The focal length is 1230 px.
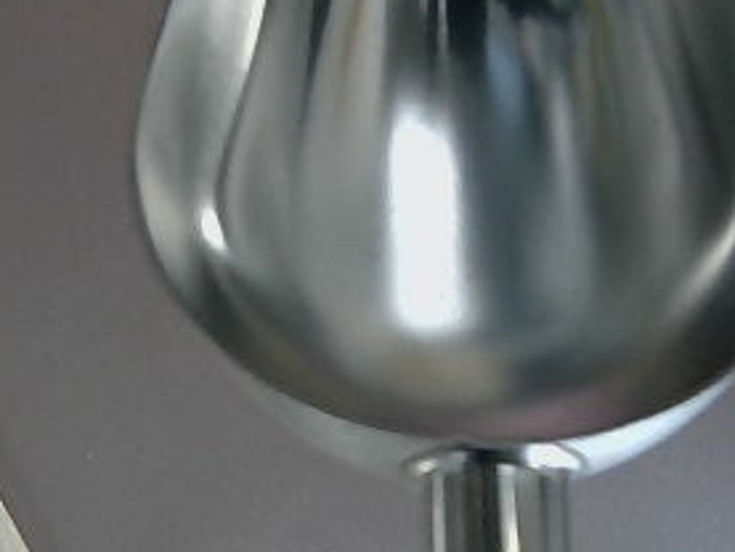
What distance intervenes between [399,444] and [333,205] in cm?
2.3

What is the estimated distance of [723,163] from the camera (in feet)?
0.382

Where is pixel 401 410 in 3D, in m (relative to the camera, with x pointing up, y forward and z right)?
(-0.012, 0.113, 0.003)

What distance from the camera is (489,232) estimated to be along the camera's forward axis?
4.33 inches

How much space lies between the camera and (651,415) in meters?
0.115

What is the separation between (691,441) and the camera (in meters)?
0.451

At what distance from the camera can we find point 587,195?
0.363ft

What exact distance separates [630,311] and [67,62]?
0.298 metres

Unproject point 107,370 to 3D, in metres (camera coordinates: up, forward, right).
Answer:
(-0.032, 0.415, -0.088)

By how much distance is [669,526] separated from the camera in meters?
0.464

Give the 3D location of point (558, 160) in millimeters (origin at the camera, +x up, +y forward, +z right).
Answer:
(10, 110, 17)

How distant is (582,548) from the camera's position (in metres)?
0.463

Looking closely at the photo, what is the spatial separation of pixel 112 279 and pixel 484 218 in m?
0.309

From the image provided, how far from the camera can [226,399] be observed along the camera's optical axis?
0.424 metres

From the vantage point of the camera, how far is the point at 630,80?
0.113m

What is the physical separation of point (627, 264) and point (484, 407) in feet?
0.061

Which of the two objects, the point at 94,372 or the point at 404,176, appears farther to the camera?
the point at 94,372
